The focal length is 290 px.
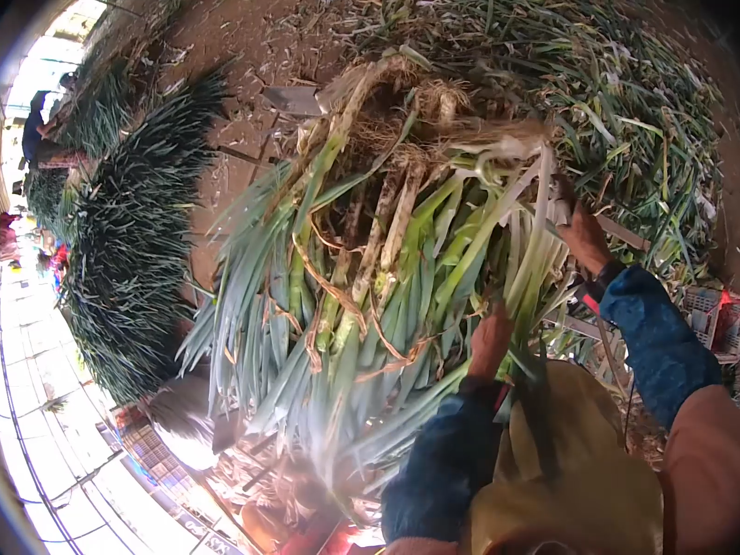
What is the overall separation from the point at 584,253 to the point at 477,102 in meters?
0.54

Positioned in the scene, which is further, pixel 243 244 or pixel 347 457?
pixel 347 457

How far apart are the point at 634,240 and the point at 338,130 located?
0.93m

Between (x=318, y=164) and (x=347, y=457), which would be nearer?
(x=318, y=164)

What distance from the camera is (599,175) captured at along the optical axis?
2.658 ft

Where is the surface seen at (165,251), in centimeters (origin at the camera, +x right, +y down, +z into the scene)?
(-117.8, -15.9, 132.3)

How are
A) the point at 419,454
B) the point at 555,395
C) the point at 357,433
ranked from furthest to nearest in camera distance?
the point at 357,433 → the point at 555,395 → the point at 419,454

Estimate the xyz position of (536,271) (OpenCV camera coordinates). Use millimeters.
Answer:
(376, -16, 567)

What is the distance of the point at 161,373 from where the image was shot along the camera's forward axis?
131.1cm

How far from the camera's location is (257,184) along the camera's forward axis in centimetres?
88.4

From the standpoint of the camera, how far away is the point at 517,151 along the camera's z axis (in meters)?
0.51

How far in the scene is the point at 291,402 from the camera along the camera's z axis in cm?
59.0

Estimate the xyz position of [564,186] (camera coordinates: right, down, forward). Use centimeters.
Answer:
(34.2, -16.6, 40.2)

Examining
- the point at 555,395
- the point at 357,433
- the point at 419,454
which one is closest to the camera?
the point at 419,454

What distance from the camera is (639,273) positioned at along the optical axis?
0.24 metres

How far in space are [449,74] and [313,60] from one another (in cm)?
74.3

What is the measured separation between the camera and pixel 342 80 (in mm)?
520

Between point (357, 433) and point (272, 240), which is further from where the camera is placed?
point (357, 433)

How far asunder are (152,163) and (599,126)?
203.3cm

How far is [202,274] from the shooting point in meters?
1.51

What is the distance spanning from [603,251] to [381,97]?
525 mm

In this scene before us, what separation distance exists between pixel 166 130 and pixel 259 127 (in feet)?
1.73

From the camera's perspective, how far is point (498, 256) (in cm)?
63.0
